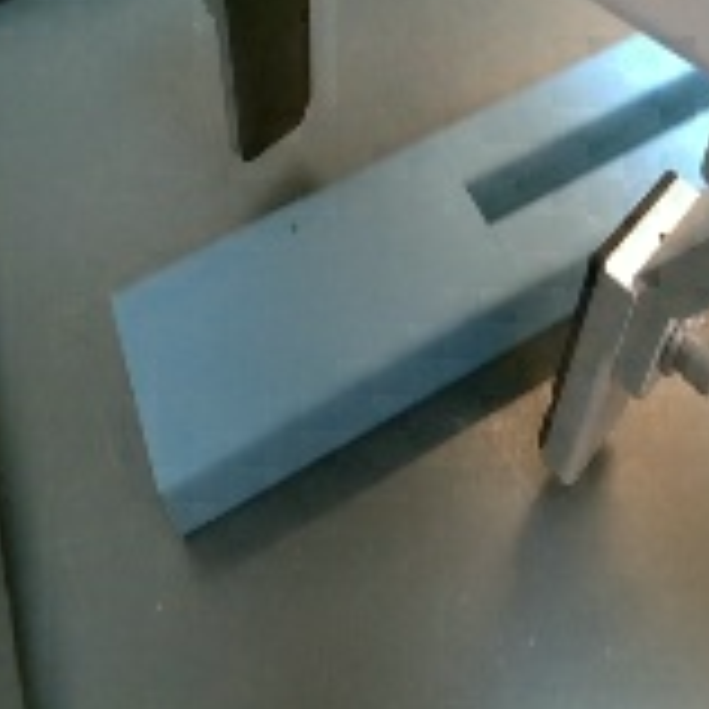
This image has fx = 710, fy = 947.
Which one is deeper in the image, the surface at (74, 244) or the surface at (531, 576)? surface at (74, 244)
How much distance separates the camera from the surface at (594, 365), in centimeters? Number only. 11.8
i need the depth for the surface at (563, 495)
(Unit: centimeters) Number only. 13.3
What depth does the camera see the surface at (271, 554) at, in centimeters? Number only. 13.2
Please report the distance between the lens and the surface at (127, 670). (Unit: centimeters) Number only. 12.3
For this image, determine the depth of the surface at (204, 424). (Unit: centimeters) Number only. 12.9
